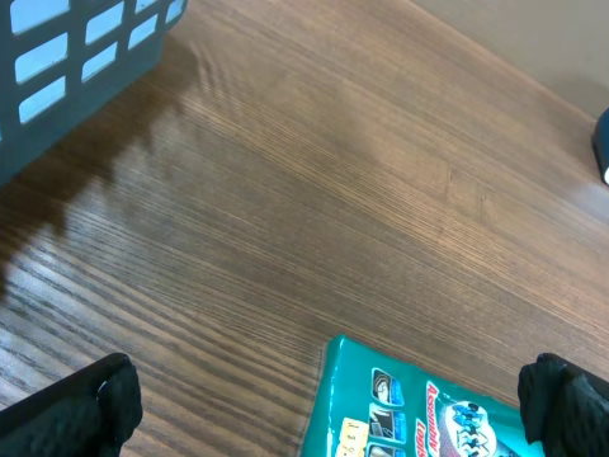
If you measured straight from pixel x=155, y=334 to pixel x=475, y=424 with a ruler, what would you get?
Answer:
167 mm
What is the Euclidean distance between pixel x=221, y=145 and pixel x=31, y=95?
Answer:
113 mm
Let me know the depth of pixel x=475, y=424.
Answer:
208 mm
